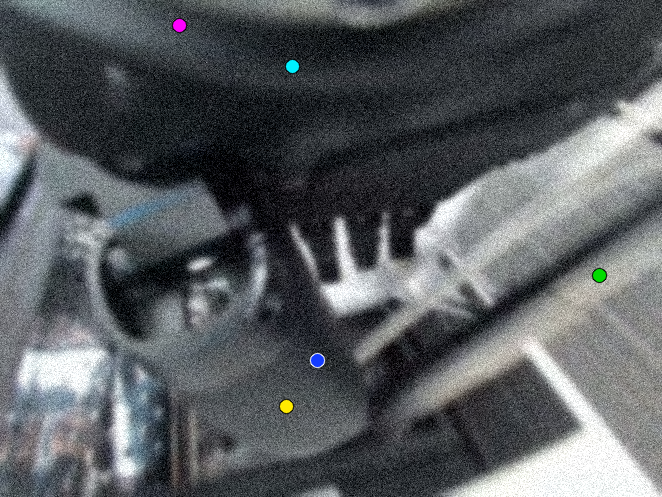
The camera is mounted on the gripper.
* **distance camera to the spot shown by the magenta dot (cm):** 4
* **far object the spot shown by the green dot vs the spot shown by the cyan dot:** spot shown by the green dot
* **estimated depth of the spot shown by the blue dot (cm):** 7
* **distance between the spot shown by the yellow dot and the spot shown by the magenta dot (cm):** 7
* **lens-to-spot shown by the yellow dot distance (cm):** 7
